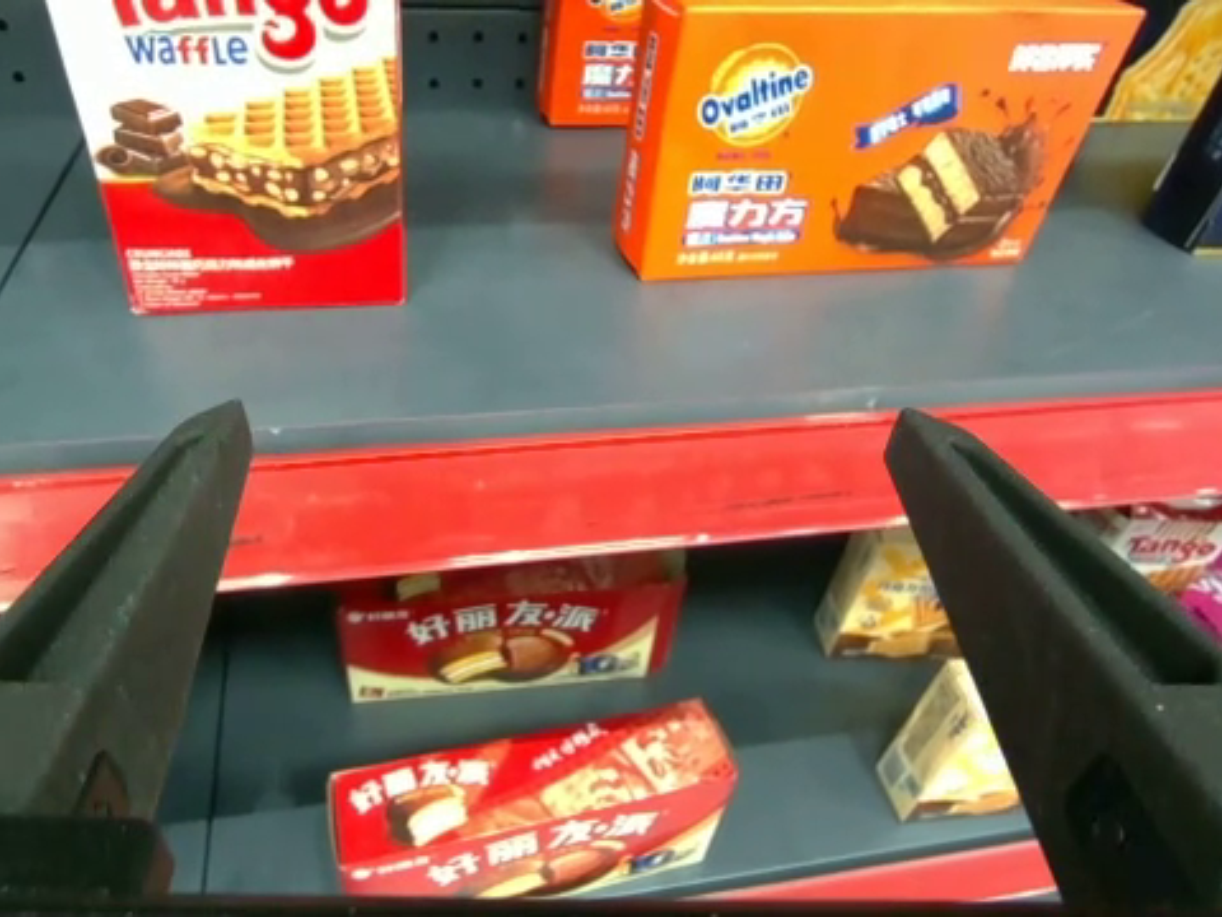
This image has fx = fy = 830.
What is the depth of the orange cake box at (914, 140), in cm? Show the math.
Real size ≈ 17.3 cm
Edges: (630, 140), (1080, 140)
Size in the image = 1080 − 630 = 450 px
Distance = focal length × real size ÷ size in the image = 830 × 17.3 ÷ 450 = 31.9 cm
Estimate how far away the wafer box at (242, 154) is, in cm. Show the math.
Real size ≈ 9.6 cm
Edges: (90, 157), (400, 151)
Size in the image = √((400 − 90)² + (157 − 151)²) = 310 px
Distance = focal length × real size ÷ size in the image = 830 × 9.6 ÷ 310 = 25.7 cm
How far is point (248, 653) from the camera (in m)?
0.673
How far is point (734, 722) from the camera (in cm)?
64.1
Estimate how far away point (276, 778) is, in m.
0.590
